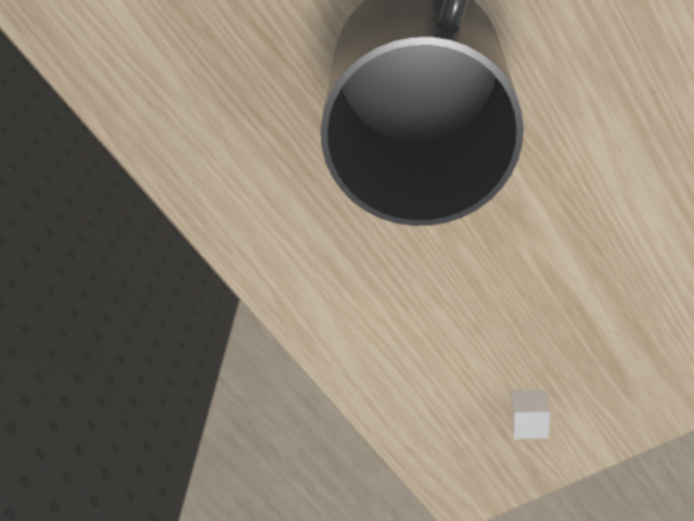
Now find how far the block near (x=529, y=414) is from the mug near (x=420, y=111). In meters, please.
roughly 0.211 meters
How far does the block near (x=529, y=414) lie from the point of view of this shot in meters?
The block near (x=529, y=414) sits about 0.564 meters away.
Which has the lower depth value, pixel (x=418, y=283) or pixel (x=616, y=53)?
Pixel (x=616, y=53) is nearer.
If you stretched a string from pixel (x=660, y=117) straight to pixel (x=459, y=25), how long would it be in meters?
It comes to 0.161 meters.
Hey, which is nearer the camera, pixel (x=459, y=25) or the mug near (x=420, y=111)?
pixel (x=459, y=25)
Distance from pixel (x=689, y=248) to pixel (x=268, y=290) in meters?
Around 0.253 meters, point to point.
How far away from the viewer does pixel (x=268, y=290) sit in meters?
The camera is 0.552 meters from pixel (x=268, y=290).
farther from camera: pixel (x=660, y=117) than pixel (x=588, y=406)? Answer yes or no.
No.
